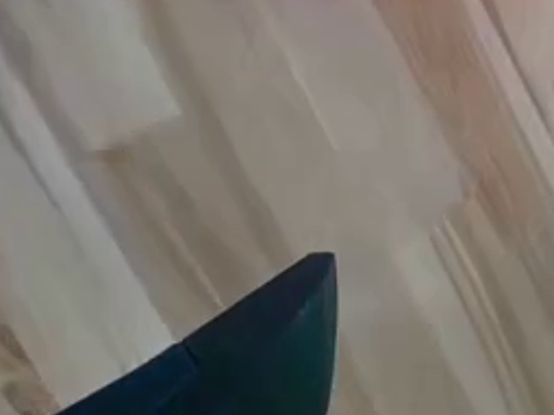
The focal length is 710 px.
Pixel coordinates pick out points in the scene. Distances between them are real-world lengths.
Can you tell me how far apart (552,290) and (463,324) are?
44 mm

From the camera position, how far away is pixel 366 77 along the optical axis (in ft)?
0.942

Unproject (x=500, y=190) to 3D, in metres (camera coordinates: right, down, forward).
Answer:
(0.097, -0.007, 0.295)

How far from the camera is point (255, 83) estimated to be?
0.926ft

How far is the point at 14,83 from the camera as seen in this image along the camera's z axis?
0.273 m

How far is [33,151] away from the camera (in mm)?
274

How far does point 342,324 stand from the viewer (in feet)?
0.945

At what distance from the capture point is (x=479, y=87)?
11.51 inches

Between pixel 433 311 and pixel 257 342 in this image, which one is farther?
pixel 433 311

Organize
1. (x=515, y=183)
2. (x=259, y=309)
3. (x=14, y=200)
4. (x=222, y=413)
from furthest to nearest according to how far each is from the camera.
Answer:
1. (x=515, y=183)
2. (x=14, y=200)
3. (x=259, y=309)
4. (x=222, y=413)

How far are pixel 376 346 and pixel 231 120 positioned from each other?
0.108 metres

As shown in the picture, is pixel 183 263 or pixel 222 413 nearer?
pixel 222 413

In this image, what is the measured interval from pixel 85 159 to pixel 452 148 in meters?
0.144

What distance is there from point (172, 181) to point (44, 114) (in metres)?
0.051

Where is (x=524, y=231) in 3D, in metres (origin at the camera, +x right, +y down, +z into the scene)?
(0.108, 0.011, 0.296)

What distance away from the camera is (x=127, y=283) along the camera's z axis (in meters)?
0.279

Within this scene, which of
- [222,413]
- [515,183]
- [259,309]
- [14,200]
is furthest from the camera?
[515,183]

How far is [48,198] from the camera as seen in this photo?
0.275m

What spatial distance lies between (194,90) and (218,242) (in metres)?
0.059

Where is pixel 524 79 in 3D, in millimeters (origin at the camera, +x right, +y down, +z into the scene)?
(109, -56, 295)

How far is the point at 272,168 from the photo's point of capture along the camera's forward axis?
0.284m

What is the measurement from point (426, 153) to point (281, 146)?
61 mm
